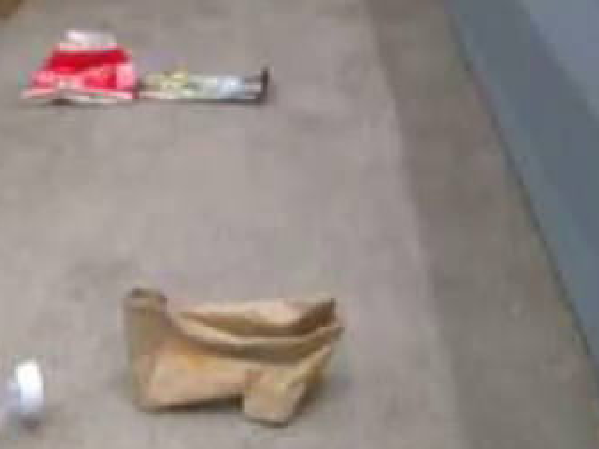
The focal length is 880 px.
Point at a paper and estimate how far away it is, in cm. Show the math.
Pixel: (230, 354)
Edge pixels: (127, 351), (329, 363)
Span in pixels = √((329 − 127)² + (363 − 351)²) = 202 px
Real span ≈ 16.7 cm
Depth = focal length × real span / span in pixels = 880 × 16.7 / 202 = 72.8 cm
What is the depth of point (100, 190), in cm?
104.1
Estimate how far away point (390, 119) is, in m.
1.163
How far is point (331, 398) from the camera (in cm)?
72.9
